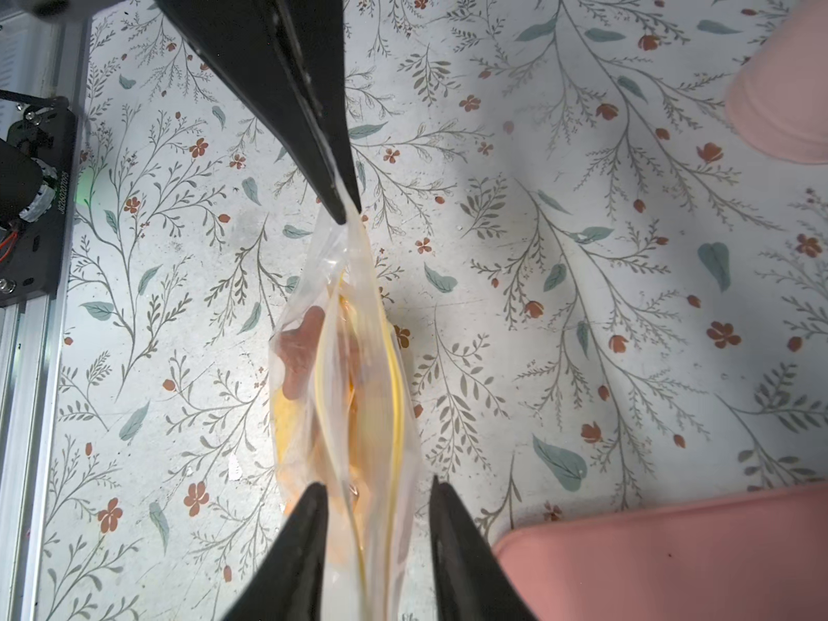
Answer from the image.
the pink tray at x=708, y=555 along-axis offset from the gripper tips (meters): 0.05
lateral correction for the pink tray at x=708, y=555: right
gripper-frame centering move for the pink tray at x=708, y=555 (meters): 0.17 to the right, 0.10 down
